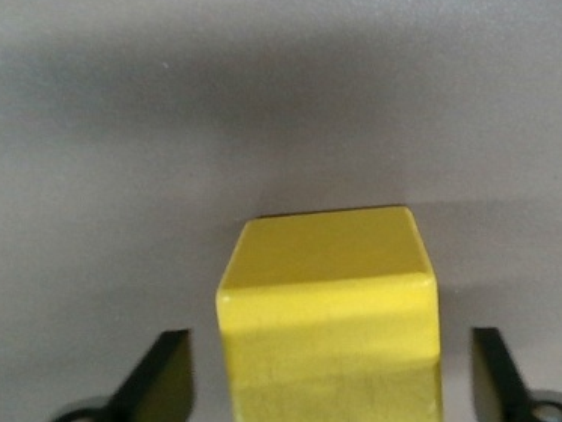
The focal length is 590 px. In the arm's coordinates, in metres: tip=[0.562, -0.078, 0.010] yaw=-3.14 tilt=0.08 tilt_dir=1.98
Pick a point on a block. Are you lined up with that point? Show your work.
Block: pixel (330, 359)
Going straight down, the gripper lands at: (331, 348)
Error right in the image ≈ 0.001 m
Error up in the image ≈ 0.017 m
Image right, in the arm's axes = (cos(yaw), sin(yaw)) = (cos(-3.14), sin(-3.14)) = (-1.000, -0.002)
Image up, in the arm's axes = (-sin(yaw), cos(yaw)) = (0.002, -1.000)
Move = error right × image right + error up × image up = 0.001 × (-1.000, -0.002) + 0.017 × (0.002, -1.000) = (-0.001, -0.017) m
Goal = tip + move = (0.562, -0.078) + (-0.001, -0.017) = (0.561, -0.095) m
Distance to move = √((-0.001)² + (-0.017)²) = 0.017 m
Lined up (within 0.02 m)? 0.017 < 0.02, so yes
